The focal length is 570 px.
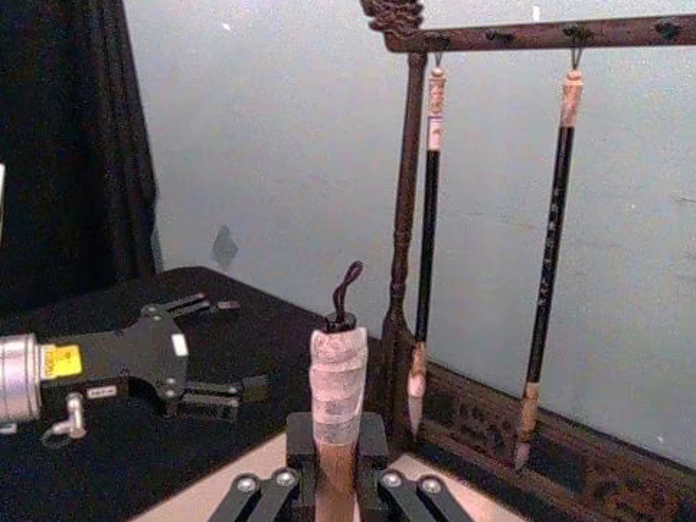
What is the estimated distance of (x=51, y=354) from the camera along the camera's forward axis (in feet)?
1.207

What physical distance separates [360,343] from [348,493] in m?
0.042

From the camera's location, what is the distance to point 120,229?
962mm

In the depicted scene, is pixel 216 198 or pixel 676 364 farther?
pixel 216 198

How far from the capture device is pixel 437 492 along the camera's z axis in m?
0.131

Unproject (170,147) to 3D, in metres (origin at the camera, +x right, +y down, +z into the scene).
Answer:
(-0.294, -0.188, 0.917)

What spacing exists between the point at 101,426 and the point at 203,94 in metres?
0.498

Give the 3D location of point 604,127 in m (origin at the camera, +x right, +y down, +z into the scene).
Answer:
(0.206, -0.108, 0.468)

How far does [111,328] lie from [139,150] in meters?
0.361

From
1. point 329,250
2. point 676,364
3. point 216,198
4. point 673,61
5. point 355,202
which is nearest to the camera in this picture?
point 673,61

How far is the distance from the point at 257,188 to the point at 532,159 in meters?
0.401

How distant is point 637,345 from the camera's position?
498 millimetres

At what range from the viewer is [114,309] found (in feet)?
2.550

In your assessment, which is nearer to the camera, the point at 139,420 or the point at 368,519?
the point at 368,519

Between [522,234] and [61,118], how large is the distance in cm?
74.7

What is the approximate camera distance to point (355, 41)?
610mm

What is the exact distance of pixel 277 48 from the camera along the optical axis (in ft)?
2.270

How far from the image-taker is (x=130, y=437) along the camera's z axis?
0.508 m

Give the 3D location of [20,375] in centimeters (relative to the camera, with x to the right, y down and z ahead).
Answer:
(-20.5, 7.2, 34.2)

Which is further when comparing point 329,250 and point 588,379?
point 329,250

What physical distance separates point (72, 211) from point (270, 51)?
0.471m

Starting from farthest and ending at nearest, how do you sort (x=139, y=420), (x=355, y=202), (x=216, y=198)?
(x=216, y=198), (x=355, y=202), (x=139, y=420)

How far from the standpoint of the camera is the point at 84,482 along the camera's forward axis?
18.00 inches
